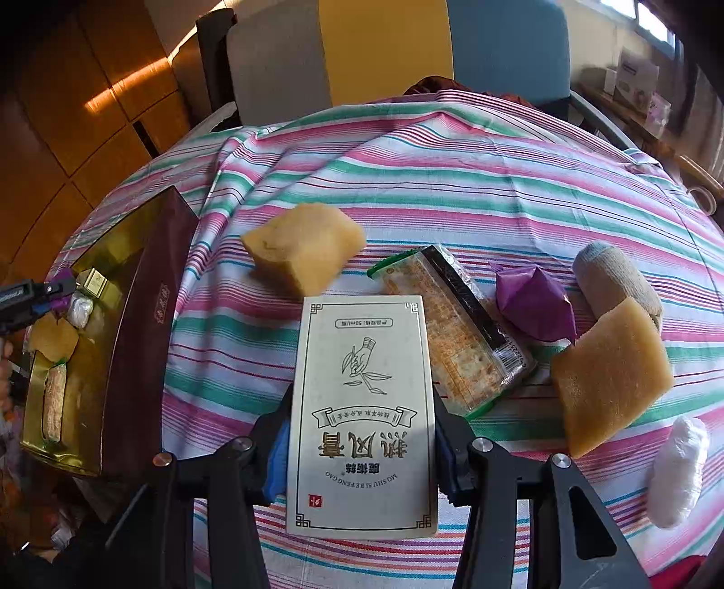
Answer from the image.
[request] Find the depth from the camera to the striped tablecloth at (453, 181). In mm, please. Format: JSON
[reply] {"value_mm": 229}
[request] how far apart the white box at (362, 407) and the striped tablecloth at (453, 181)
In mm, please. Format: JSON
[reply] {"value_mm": 227}
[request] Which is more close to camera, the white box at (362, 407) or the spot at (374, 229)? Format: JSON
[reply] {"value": "white box at (362, 407)"}
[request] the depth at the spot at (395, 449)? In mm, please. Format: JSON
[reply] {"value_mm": 84}
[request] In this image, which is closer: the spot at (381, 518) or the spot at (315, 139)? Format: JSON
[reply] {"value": "spot at (381, 518)"}
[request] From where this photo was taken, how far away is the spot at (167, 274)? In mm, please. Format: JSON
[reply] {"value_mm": 192}
